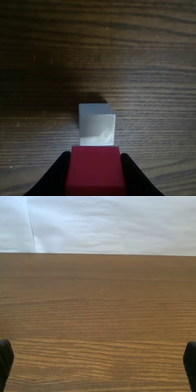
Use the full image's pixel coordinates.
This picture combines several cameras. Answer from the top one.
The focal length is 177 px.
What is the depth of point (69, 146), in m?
0.160
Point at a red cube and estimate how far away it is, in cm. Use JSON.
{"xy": [94, 173], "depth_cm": 7.7}
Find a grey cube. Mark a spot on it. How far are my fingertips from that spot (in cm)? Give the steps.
Where the fingertips would meet: at (94, 163), depth ≈ 9.7 cm
Grey cube: at (97, 125), depth ≈ 12.9 cm
Ahead = object depth - fingertip depth = 12.9 - 9.7 = 3.2 cm
Right of the fingertips ≈ 0.2 cm
Down from the fingertips ≈ -1.6 cm
Total distance = √(ahead² + right² + down²) = √(3.2² + 0.2² + (-1.6)²) = 3.6 cm
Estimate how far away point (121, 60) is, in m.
0.144
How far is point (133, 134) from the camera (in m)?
0.164
